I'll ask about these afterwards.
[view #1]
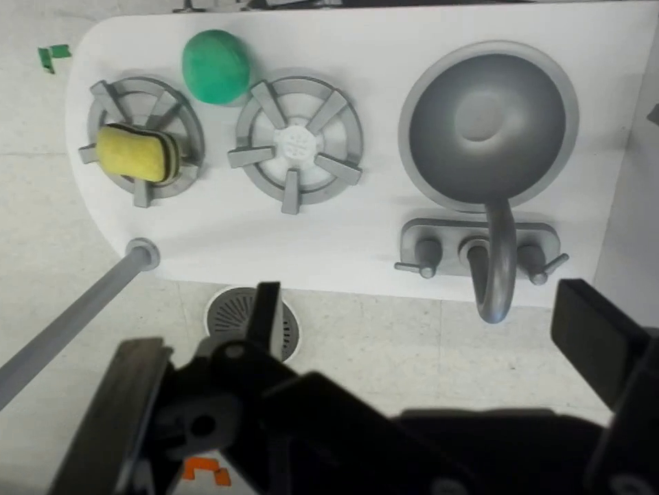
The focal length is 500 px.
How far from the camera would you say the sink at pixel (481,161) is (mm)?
Depth: 513 mm.
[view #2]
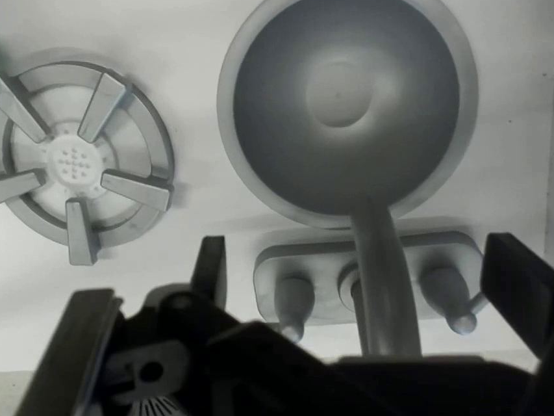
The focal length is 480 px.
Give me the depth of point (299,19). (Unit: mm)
Around 302 mm.
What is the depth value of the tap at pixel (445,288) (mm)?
About 313 mm.
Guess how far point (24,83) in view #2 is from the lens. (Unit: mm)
Approximately 328 mm.
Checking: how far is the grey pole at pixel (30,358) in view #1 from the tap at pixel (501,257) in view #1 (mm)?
Somewhere around 431 mm.
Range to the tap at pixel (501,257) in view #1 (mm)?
I'd say 346 mm.
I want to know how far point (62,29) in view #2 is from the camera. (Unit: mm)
About 316 mm from the camera.
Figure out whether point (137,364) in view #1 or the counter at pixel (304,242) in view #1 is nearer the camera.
That would be point (137,364) in view #1.
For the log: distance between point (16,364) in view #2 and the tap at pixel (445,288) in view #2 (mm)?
roughly 375 mm
